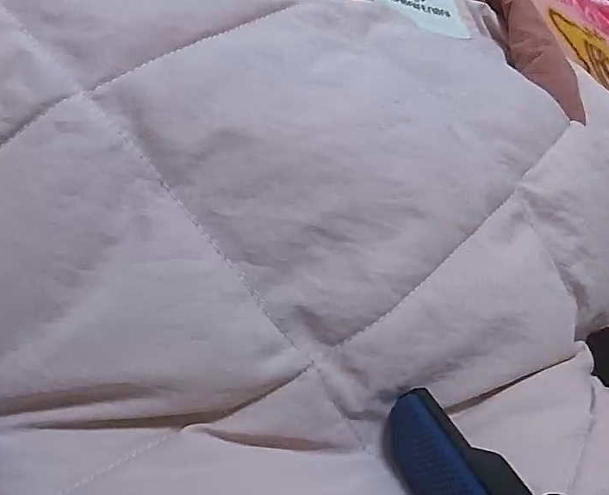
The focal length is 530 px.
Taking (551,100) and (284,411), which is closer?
(284,411)

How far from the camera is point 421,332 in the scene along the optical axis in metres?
0.113

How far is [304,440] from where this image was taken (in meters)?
0.103

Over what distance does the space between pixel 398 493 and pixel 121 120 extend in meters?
0.095

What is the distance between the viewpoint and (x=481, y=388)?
121 mm

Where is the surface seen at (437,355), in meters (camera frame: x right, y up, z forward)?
(0.030, -0.024, 0.115)

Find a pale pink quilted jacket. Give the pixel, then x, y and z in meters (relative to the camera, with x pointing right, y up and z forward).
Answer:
(137, 187), at (-0.032, 0.012, 0.098)

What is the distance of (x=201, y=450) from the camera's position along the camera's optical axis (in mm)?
96

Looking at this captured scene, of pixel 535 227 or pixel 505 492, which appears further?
pixel 535 227

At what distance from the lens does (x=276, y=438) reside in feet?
0.333

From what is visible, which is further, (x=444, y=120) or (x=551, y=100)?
(x=551, y=100)

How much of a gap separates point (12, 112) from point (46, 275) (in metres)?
0.035

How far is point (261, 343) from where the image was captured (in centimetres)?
10.1

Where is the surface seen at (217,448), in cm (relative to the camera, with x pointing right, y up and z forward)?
(-1.6, -3.9, 9.7)

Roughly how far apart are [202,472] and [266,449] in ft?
0.046

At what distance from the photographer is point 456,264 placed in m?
0.121

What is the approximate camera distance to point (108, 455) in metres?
0.090
